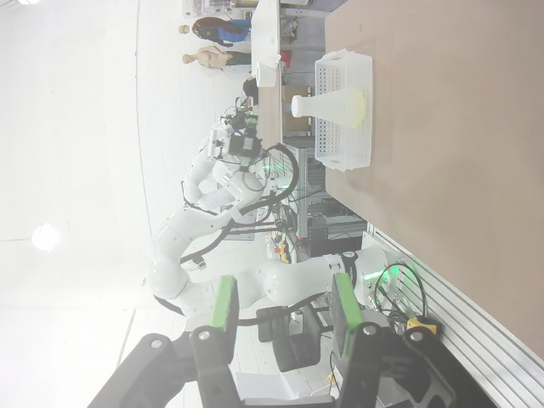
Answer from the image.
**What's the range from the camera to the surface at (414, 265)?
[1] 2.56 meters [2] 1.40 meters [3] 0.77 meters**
3

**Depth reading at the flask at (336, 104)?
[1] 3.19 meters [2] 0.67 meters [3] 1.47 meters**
2

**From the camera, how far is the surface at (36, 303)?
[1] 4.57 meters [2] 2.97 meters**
2

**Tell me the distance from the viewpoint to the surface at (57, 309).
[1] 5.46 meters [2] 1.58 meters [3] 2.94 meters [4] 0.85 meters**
3

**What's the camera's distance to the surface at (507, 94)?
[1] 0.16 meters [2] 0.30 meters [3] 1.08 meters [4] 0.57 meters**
2

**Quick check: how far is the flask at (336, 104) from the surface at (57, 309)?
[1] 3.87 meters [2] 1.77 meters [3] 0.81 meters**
1

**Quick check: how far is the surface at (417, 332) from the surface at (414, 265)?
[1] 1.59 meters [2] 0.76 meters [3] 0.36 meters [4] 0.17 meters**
2

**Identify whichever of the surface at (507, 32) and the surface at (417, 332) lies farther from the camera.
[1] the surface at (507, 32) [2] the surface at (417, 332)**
1

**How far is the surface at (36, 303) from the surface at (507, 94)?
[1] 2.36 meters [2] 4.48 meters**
2

